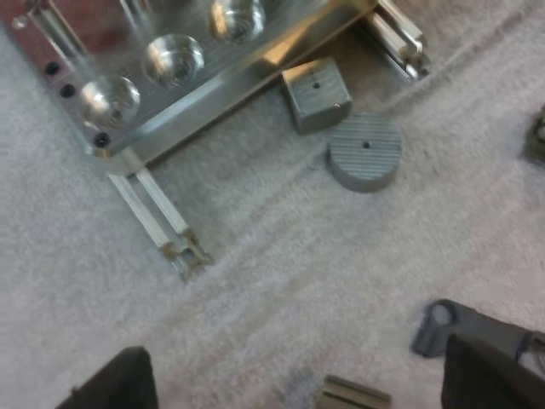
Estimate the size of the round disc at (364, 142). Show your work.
Physical size ≈ 5.5 cm
Edge pixels: (364, 113), (364, 192)
Size in pixels = 192 − 113 = 79 px
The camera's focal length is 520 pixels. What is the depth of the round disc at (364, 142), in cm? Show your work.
Depth = focal length × physical size ÷ size in pixels = 520 × 5.5 ÷ 79 = 36.2 cm
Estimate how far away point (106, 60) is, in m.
0.358
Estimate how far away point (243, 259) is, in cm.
36.8
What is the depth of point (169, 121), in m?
0.349
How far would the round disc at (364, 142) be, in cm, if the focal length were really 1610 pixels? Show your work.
Depth = focal length × physical size ÷ size in pixels = 1610 × 5.5 ÷ 79 = 112.1 cm
